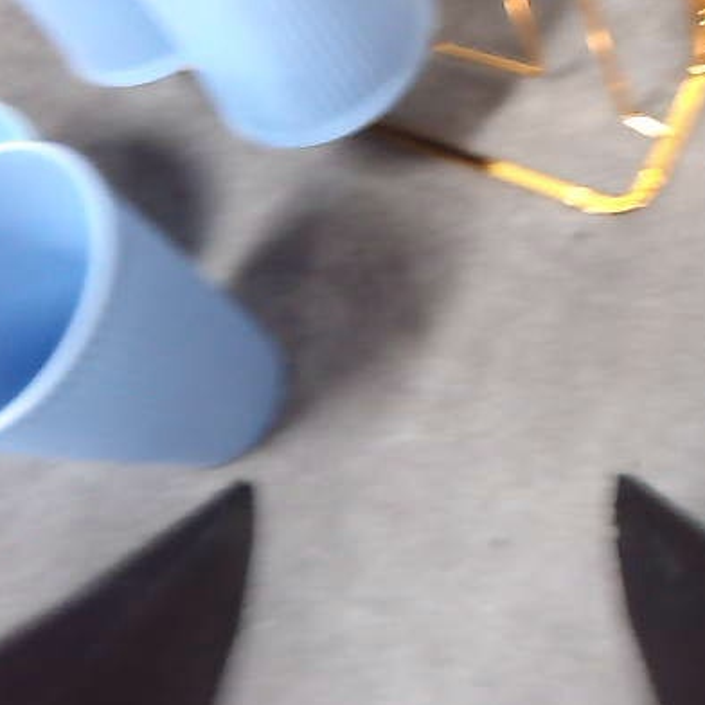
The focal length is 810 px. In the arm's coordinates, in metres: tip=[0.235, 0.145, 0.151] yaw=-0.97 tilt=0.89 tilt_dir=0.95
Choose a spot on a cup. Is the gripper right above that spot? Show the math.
Cup: at (26, 321)
Spot straight below the gripper: (602, 598)
Offset right in the image: about -0.168 m
Offset up in the image: about 0.085 m
Image right, in the arm's axes = (cos(yaw), sin(yaw)) = (cos(-0.97), sin(-0.97)) = (0.565, -0.825)
Image up, in the arm's axes = (-sin(yaw), cos(yaw)) = (0.825, 0.565)
Move = offset right * image right + offset up * image up = -0.168 * (0.565, -0.825) + 0.085 * (0.825, 0.565) = (-0.025, 0.187) m
New position = tip + move = (0.235, 0.145) + (-0.025, 0.187) = (0.210, 0.332) m
Length of the move = sqrt((-0.025)^2 + 0.187^2) = 0.189 m
Lined up (within 0.02 m)? 0.189 >= 0.02, so no
